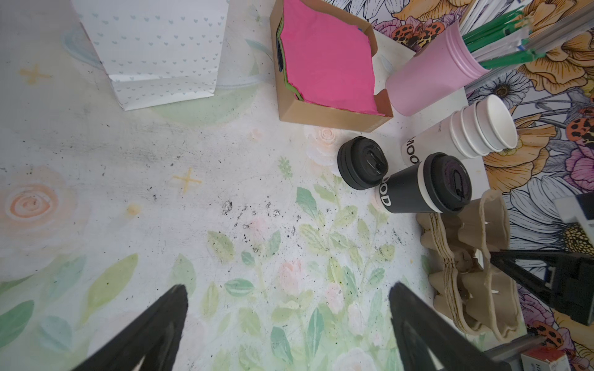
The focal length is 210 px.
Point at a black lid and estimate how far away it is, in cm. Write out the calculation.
Location: (362, 159)
Edge pixels: (350, 140), (373, 186)
Size in the image = sqrt((373 - 350)^2 + (186 - 140)^2) = 51 px
Real size: about 8.5 cm
Distance = focal length * real size / size in the image = 210 * 8.5 / 51 = 35.0 cm
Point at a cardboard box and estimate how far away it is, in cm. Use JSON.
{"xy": [295, 111], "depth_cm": 32.1}
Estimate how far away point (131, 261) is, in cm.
21.8
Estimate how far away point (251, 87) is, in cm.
33.4
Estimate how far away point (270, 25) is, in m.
0.384
